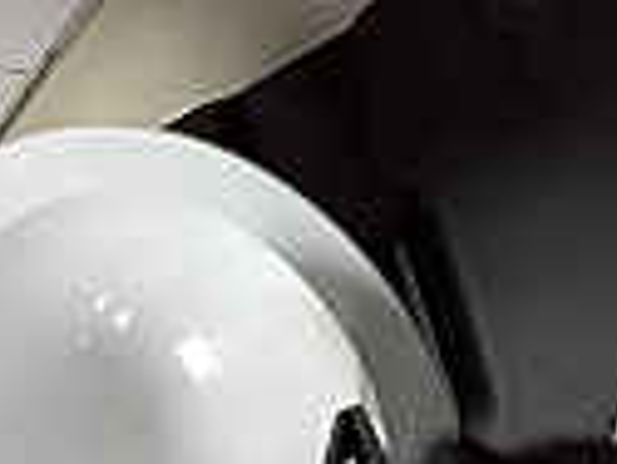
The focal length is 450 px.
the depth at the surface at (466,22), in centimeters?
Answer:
That's 37.5cm.
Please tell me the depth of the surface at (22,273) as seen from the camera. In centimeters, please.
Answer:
I'd estimate 16.3cm.
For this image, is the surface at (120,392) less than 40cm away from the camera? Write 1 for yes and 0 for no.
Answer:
1
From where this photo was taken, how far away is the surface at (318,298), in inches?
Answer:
6.2in or so.
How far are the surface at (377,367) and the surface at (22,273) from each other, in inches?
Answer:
~5.1in
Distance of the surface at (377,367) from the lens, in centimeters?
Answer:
Its depth is about 14.7cm.
